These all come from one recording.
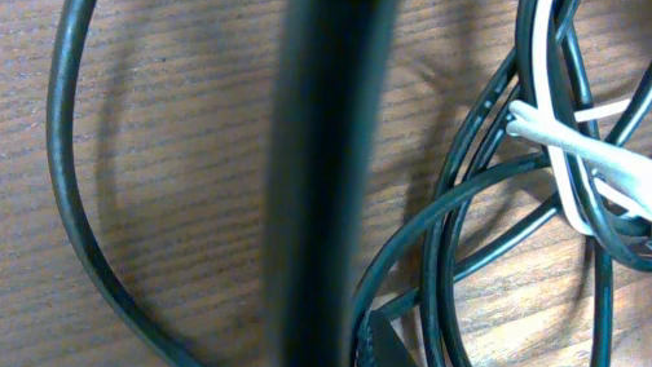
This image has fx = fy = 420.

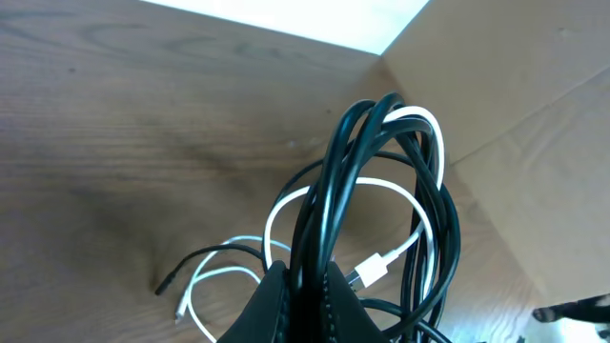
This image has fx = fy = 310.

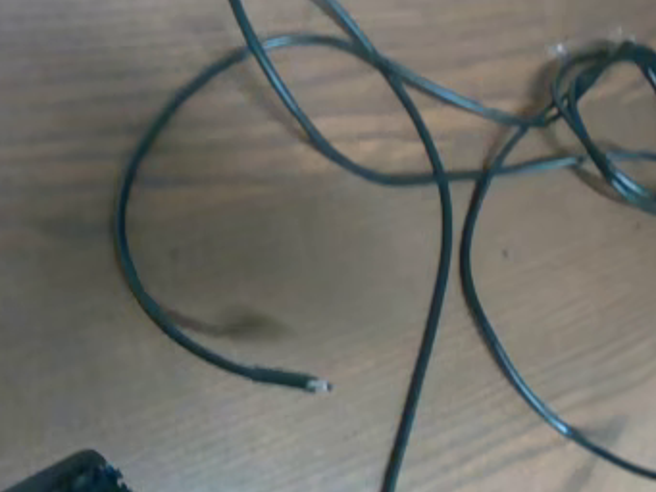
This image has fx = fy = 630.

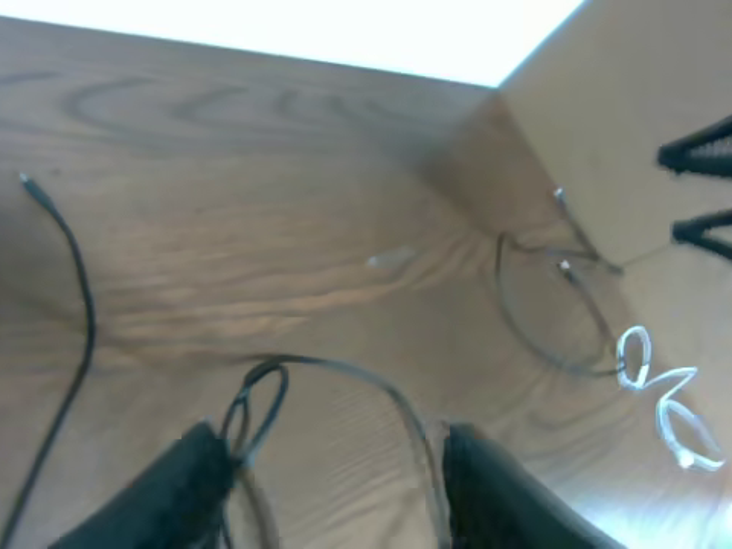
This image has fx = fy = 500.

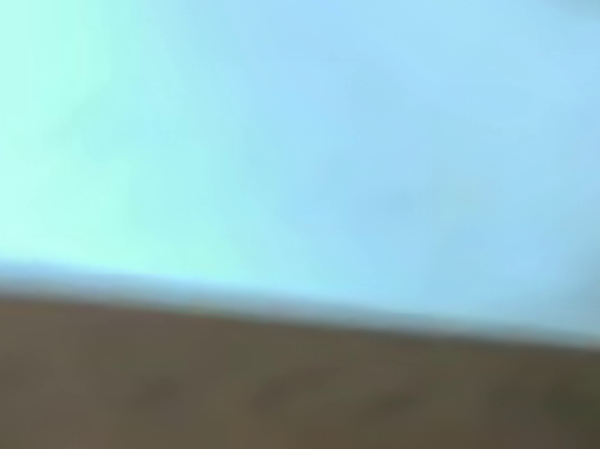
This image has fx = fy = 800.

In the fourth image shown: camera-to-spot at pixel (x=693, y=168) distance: 36.7 centimetres.
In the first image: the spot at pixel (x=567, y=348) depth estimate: 12.1 centimetres.
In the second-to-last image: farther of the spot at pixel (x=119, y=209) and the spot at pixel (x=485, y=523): The spot at pixel (x=119, y=209).
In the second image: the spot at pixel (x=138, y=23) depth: 48.3 centimetres.
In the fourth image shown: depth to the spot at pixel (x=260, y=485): 36.5 centimetres.
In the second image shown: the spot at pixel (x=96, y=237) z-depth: 30.3 centimetres.
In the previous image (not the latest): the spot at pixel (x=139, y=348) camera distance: 35.8 centimetres.
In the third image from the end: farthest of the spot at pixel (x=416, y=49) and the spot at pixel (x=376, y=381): The spot at pixel (x=416, y=49).
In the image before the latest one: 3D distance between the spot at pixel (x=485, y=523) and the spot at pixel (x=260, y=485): 33.4 centimetres.
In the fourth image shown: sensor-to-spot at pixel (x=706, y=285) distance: 80.7 centimetres.
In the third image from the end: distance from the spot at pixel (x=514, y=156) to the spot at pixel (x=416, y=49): 8.5 centimetres.
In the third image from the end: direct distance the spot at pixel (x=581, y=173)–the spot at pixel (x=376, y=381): 18.8 centimetres.
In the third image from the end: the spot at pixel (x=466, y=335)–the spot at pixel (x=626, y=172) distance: 16.6 centimetres.
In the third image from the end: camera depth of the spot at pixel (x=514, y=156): 36.0 centimetres.
